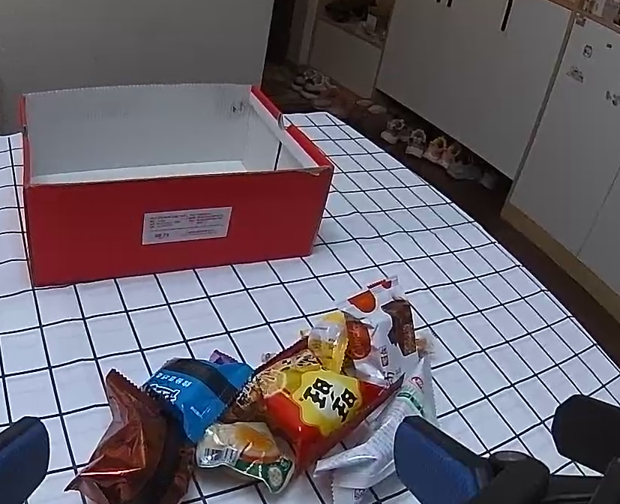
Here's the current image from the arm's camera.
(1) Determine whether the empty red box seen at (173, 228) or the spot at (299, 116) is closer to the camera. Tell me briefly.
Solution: Should be the empty red box seen at (173, 228).
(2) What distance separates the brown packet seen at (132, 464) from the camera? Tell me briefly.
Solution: Estimated at 28.4 centimetres.
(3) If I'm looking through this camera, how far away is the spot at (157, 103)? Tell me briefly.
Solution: 61.0 centimetres or so.
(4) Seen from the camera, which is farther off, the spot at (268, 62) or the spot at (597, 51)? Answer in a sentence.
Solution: The spot at (268, 62) is further.
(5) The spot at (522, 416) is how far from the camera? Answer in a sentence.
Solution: The camera is 45.5 centimetres from the spot at (522, 416).
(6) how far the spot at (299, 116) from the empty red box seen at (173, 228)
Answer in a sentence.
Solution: That's roughly 45.5 centimetres.
